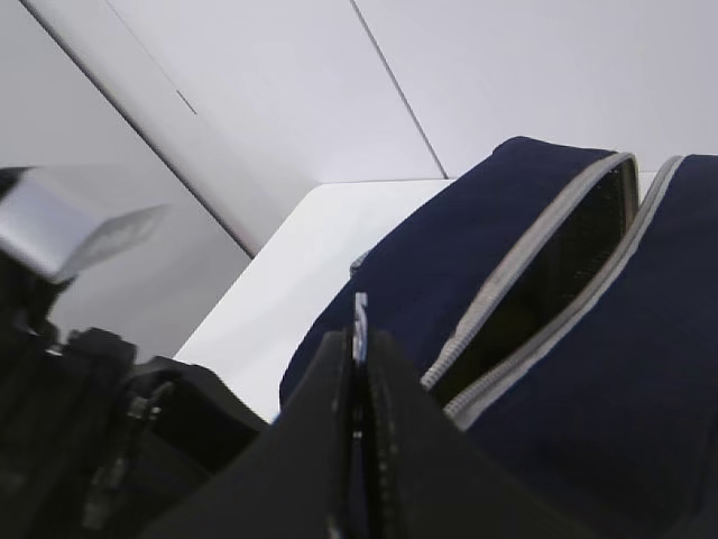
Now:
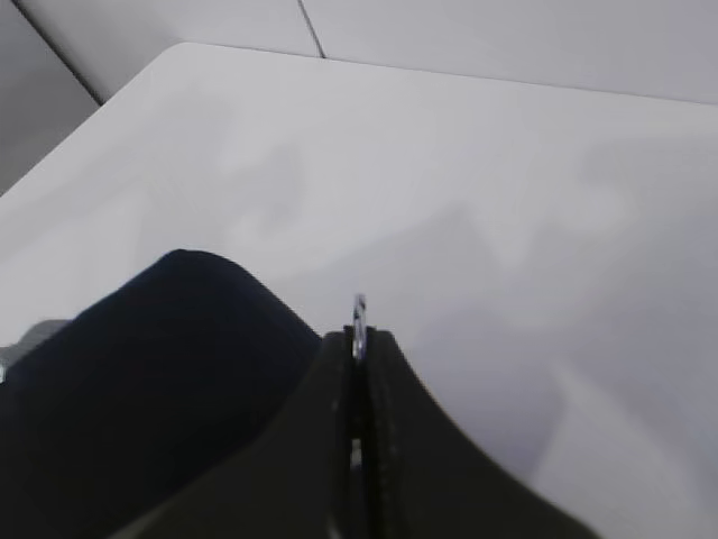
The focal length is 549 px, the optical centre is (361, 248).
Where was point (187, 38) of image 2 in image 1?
[324, 183]
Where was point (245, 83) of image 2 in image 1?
[383, 210]
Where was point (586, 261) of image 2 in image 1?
out of view
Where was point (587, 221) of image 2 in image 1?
out of view
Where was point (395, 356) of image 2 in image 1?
on the gripper
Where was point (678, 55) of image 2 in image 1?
out of view
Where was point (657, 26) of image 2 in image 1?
out of view
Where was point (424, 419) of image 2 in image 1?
on the gripper
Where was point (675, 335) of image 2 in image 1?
out of view
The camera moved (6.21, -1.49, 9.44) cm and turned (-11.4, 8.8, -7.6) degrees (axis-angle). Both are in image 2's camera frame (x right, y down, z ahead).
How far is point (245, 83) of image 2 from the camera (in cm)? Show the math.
Match in image 1: (383, 210)
Lens distortion: small
Corrected for the turn = (383, 210) rotated by (11.4, -8.8, 7.6) degrees = (310, 95)
Disparity in x = 310 - 245 = 65 px
Pixels from centre = 310 - 361 = -51 px
Depth = (focal length * move right - pixels from centre * move ahead) / disparity = (549 * 6.21 - (-51) * 9.44) / 65 = (3409.29 - (-481.44)) / 65 = 3890.73 / 65 = 59.9 cm
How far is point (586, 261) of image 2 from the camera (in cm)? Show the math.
Match in image 1: out of view, so can't triangulate
Depth ≈ 32.9 cm
